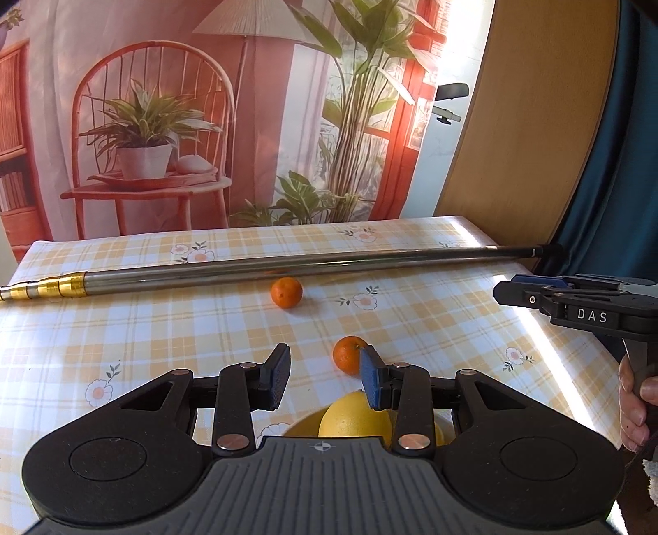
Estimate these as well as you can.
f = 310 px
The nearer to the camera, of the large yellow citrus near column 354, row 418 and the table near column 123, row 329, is the large yellow citrus.
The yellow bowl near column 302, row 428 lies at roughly 8.5 inches from the camera.
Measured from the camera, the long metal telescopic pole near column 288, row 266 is 15.0 inches away.
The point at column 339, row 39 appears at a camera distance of 21.3 inches.
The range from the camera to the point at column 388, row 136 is 28.7 inches.
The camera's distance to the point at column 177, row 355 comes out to 10.8 inches.
